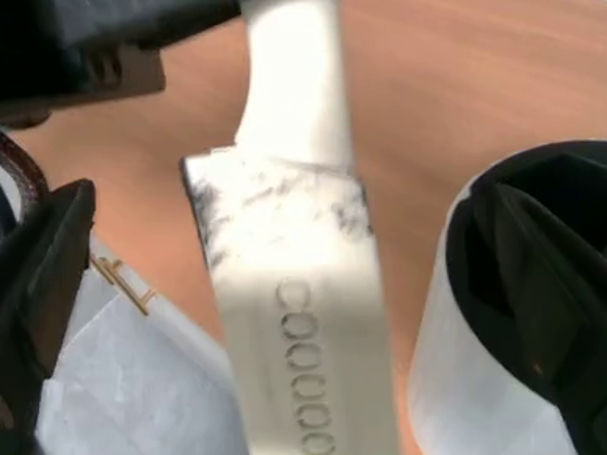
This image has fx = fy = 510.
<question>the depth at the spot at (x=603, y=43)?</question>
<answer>64.0cm.</answer>
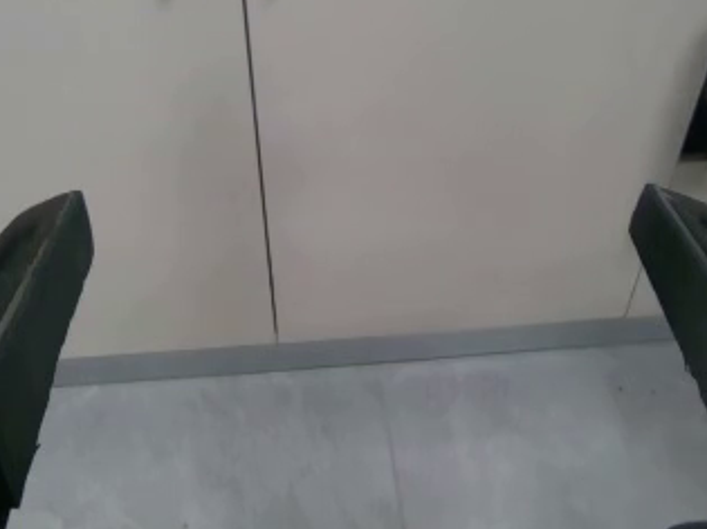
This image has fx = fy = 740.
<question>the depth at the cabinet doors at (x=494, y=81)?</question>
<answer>65.5cm.</answer>
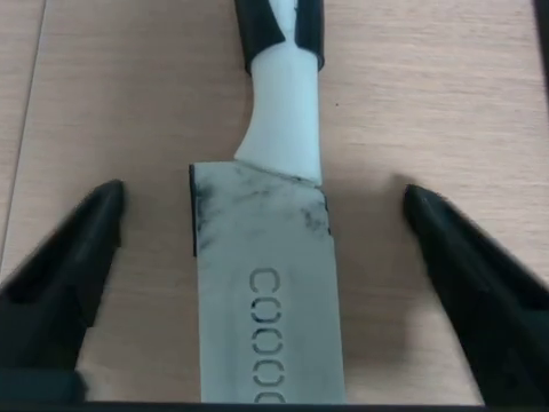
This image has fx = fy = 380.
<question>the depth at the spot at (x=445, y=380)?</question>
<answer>13.7cm.</answer>
